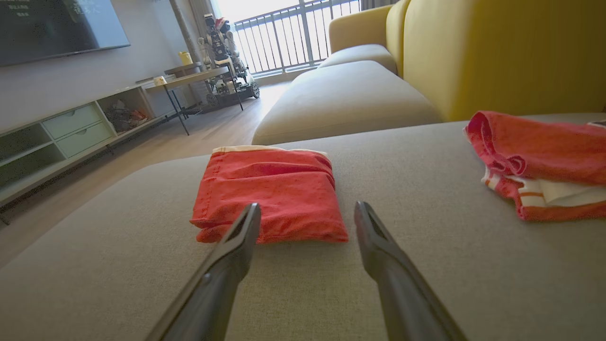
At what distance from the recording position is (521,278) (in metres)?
0.170

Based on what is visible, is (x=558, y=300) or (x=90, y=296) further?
(x=90, y=296)

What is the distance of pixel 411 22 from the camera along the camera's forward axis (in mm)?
1118

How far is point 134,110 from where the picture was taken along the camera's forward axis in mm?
2378

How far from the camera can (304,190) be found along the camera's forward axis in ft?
0.790

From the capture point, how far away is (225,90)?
3.002 metres

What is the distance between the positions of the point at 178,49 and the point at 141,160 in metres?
2.207

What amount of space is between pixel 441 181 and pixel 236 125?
2.152 meters

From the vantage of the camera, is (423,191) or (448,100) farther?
(448,100)

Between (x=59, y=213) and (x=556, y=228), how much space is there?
6.768ft

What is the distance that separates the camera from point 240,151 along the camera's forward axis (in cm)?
32.1

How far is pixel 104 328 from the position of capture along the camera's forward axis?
0.708ft

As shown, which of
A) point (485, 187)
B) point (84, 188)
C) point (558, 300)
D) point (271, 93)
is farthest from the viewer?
point (271, 93)

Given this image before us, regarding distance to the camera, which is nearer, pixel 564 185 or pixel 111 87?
pixel 564 185

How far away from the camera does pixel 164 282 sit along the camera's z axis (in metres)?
0.240

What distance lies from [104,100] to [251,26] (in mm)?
2594

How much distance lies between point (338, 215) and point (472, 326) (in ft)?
0.418

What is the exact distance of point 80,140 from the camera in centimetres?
178.8

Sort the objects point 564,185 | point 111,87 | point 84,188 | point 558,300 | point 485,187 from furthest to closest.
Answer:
point 111,87
point 84,188
point 485,187
point 564,185
point 558,300

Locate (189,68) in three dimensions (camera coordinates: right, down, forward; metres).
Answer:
(-1.425, -1.516, 2.873)

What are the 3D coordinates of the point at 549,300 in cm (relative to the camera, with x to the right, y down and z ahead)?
(17.3, 7.8, 15.4)

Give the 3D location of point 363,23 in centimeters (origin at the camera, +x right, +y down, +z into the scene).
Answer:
(64.5, -177.5, 244.6)

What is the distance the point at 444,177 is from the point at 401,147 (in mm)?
101
